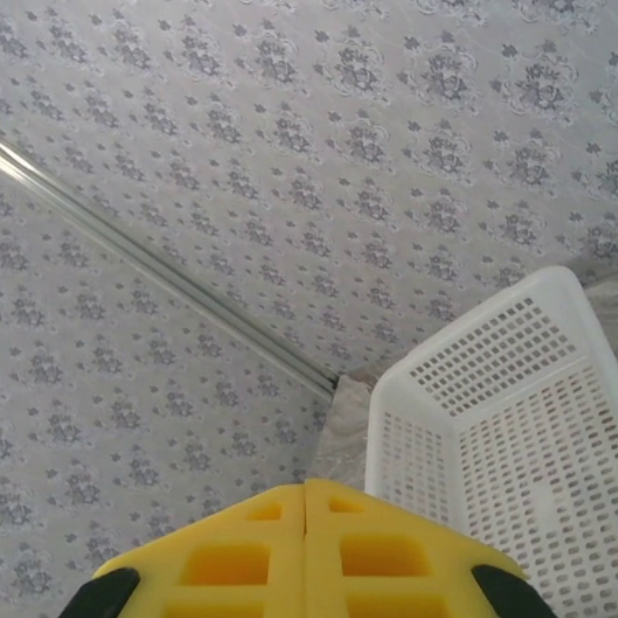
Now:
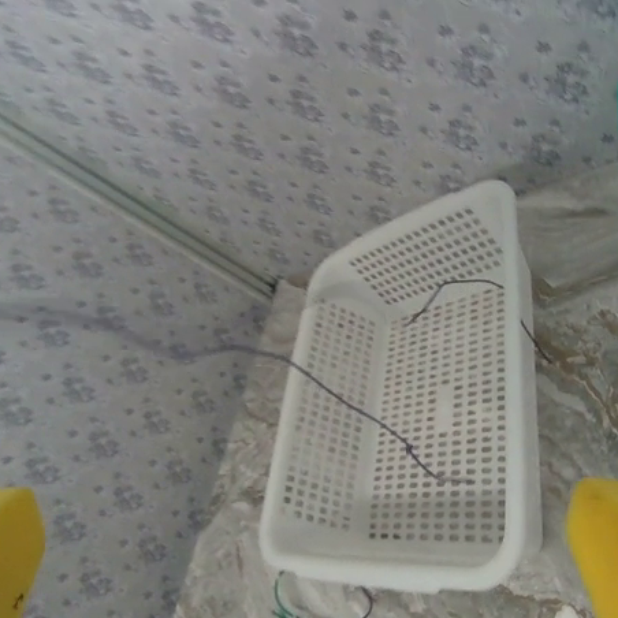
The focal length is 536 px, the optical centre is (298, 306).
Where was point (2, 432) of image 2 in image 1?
[69, 509]
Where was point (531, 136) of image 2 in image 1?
[587, 229]
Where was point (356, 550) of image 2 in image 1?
out of view
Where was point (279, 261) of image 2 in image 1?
[341, 357]
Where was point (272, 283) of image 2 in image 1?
[334, 379]
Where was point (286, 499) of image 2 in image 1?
hidden
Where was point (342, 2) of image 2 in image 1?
[407, 115]
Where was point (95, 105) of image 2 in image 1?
[182, 209]
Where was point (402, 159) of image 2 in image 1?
[463, 253]
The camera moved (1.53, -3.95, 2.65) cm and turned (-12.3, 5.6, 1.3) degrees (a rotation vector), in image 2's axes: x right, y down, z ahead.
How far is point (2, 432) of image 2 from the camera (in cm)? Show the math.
Same point in image 1: (69, 509)
Lens distortion: small
With the camera's turn undone = (69, 509) rotated by (12.3, -5.6, -1.3) degrees = (23, 397)
Shift in y = 397 - 432 = -35 px
Pixels from centre = 397 - 306 = 91 px
Depth = (focal length * move down - pixels from centre * move ahead) / shift = (536 * (-3.95) - 91 * 2.65) / (-35) = (-2117.2 - 241.15) / (-35) = -2358.35 / (-35) = 67.4 cm
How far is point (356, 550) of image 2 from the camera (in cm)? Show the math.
Same point in image 1: out of view, so can't triangulate
Depth ~ 51.7 cm
